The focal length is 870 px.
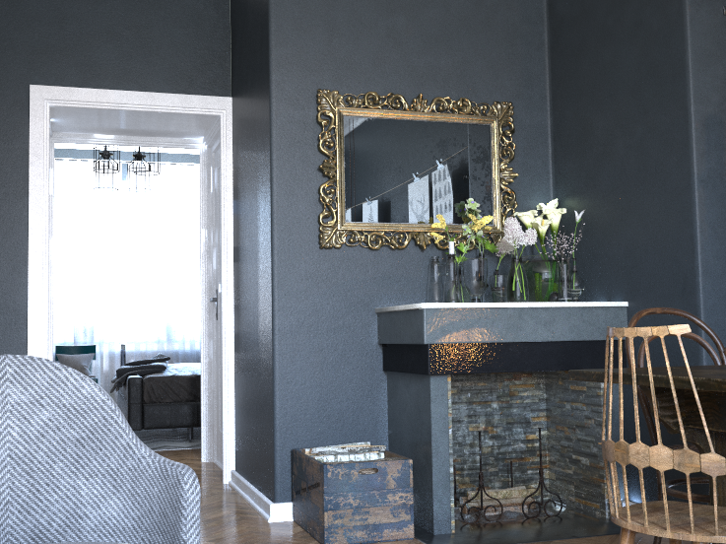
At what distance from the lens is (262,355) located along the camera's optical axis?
430cm

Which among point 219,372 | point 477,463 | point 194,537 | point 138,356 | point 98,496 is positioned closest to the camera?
point 194,537

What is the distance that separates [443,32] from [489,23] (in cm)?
27

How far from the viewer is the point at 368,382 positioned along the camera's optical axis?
4193 millimetres

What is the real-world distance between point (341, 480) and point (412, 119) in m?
1.83

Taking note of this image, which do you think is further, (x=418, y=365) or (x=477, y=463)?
(x=477, y=463)

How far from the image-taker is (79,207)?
9.27 meters

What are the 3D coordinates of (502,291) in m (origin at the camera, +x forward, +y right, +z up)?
(4.20, 0.67, -0.09)

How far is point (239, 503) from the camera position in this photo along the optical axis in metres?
4.45

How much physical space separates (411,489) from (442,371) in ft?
1.65

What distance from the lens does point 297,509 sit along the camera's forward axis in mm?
3903

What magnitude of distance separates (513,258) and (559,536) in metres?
1.28

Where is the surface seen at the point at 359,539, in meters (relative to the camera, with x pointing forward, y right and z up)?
(3.51, -0.02, -1.08)

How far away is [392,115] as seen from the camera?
430 centimetres

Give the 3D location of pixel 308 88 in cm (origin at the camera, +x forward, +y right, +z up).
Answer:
(421, -26, 89)

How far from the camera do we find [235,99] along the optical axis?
5082mm

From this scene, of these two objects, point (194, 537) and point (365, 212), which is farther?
point (365, 212)

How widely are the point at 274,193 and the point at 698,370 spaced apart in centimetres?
224

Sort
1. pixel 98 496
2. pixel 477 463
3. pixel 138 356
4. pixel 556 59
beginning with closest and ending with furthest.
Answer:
1. pixel 98 496
2. pixel 477 463
3. pixel 556 59
4. pixel 138 356

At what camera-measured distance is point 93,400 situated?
1.93 m

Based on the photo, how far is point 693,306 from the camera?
353 cm

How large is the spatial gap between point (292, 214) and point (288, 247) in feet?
0.53
